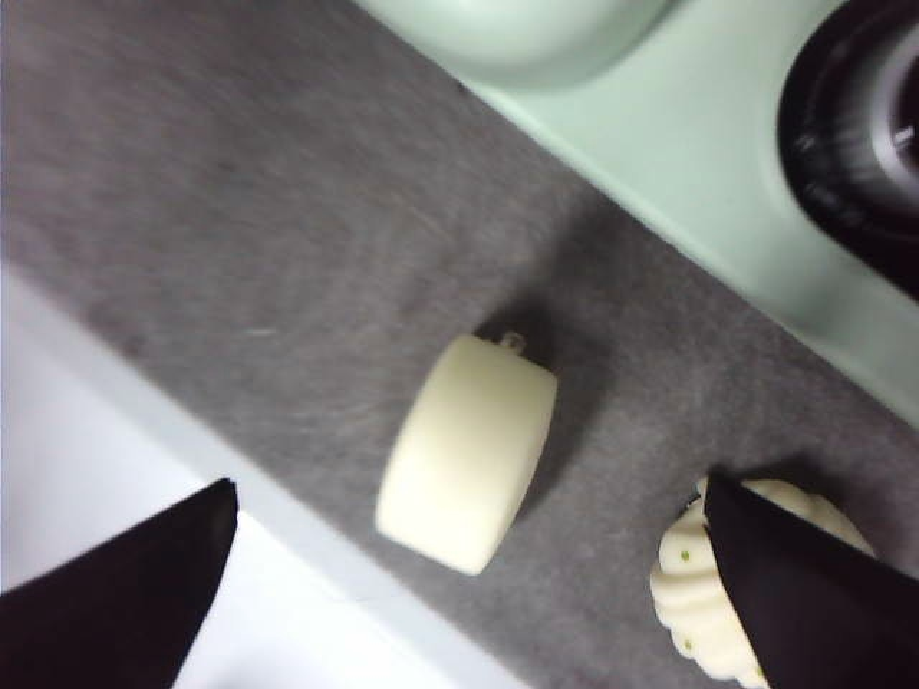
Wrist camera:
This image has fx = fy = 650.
[INFO] the smooth bun at (470,451) forward distance from tips along the gripper's axis (metres): 0.037
[INFO] end effector lateral offset to the smooth bun at (470,451) (metres): left: 0.001
